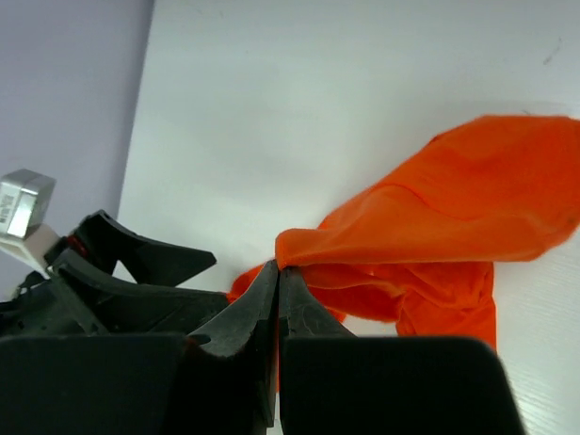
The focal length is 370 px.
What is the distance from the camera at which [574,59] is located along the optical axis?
1.107ft

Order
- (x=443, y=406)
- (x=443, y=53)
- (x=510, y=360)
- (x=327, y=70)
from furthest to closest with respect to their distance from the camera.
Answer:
(x=327, y=70) → (x=443, y=53) → (x=510, y=360) → (x=443, y=406)

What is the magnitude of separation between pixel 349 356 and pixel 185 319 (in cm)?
26.8

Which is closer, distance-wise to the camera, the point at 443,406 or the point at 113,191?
the point at 443,406

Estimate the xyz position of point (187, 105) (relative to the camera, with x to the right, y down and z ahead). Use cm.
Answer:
(-17.2, -18.8, 62.7)

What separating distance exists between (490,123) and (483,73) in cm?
6.2

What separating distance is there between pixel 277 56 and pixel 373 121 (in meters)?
0.183

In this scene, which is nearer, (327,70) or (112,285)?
(112,285)

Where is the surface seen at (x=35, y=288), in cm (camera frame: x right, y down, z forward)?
(-19.0, 5.3, 27.7)

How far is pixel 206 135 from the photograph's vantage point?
0.602 meters

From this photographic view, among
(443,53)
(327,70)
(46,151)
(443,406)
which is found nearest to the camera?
(443,406)

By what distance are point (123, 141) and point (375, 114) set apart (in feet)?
1.690

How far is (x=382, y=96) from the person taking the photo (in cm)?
44.0

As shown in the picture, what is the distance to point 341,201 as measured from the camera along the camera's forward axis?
1.529 feet

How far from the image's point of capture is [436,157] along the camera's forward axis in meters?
0.365

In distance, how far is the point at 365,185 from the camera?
447mm

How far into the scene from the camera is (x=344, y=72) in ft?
1.536

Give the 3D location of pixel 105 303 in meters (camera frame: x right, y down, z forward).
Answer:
(-0.127, 0.059, 0.257)

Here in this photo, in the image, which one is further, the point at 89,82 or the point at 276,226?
the point at 89,82

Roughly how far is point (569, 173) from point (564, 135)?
34 mm

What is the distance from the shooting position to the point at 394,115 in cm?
43.1

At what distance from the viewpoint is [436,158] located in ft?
1.197

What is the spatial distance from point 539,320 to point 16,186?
448mm
